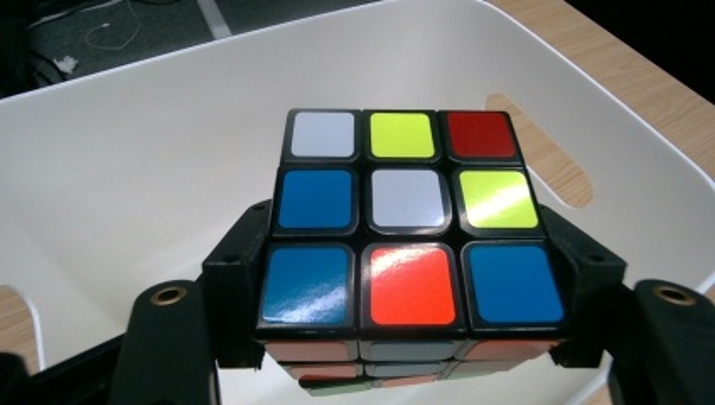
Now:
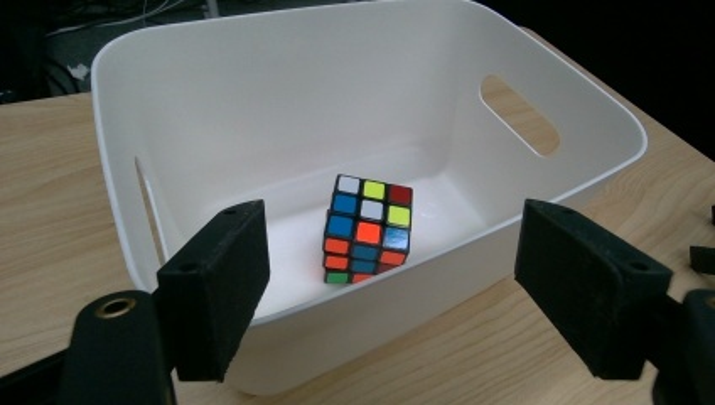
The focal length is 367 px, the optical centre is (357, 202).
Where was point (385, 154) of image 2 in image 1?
hidden
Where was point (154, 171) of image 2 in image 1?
[58, 272]
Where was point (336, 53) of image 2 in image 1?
[285, 87]
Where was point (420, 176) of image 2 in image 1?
hidden
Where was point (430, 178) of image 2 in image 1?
hidden
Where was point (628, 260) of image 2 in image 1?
on the gripper
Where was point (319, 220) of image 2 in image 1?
hidden
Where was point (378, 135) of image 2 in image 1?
hidden
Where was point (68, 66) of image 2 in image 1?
[54, 60]
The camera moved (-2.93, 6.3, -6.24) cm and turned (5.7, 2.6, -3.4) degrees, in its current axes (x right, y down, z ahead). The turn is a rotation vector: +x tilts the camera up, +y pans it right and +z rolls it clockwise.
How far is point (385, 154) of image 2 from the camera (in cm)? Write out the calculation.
In image 1: hidden, so can't triangulate
Estimated depth ≈ 35.8 cm
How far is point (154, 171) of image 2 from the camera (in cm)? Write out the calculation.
In image 1: (58, 272)
Lens distortion: small
Without the rotation = (58, 272) rotated by (-5.7, -2.6, 3.4) degrees = (17, 295)
Parallax in x = 17 - 154 = -137 px
Pixels from centre = 17 - 357 = -340 px
Depth = (focal length · move right - pixels from centre · move ahead) / parallax = (367 · (-2.93) - (-340) · (-6.24)) / (-137) = (-1075.31 - 2121.6) / (-137) = -3196.91 / (-137) = 23.3 cm
